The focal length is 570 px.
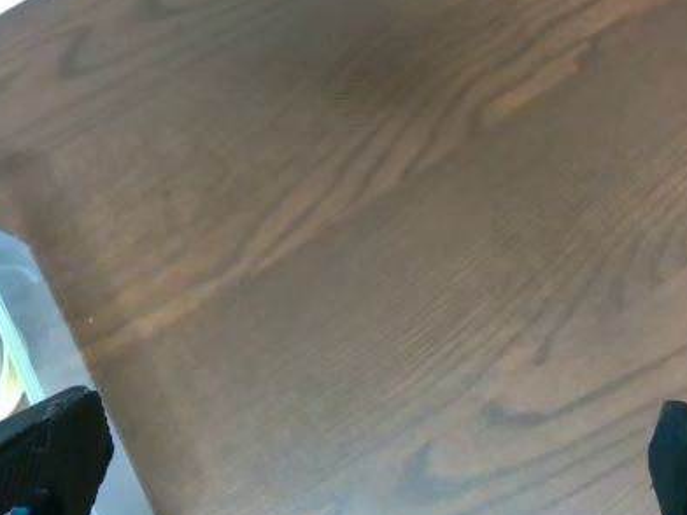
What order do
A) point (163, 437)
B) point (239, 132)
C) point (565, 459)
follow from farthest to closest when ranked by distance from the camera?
point (239, 132), point (163, 437), point (565, 459)

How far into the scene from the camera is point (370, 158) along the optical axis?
0.471m

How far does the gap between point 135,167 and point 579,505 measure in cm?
43.9

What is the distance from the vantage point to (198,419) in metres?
0.445

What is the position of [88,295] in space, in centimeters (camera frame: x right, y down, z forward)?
(-20.7, 3.0, 47.5)

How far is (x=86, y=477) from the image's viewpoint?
96 mm

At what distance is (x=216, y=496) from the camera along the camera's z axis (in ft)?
1.420

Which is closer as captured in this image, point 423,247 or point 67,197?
point 423,247

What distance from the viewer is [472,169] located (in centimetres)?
45.8

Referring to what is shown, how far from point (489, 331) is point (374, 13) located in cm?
29.5

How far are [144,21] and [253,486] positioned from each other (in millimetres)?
413

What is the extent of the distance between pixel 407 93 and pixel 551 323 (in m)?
0.222

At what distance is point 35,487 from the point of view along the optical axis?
3.24 inches

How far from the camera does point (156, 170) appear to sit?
1.609 ft

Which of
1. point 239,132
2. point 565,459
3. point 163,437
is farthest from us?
point 239,132

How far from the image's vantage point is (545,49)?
0.471 meters

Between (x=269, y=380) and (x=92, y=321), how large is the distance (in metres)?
0.154

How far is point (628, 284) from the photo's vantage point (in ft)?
1.399

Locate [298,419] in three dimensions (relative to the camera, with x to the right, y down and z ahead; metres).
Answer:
(-0.033, 0.122, 0.436)

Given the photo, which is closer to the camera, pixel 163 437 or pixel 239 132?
pixel 163 437

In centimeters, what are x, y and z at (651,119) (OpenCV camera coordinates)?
(25.3, -11.3, 44.9)

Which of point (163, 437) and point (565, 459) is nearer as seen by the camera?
point (565, 459)

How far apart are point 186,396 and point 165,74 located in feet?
0.917
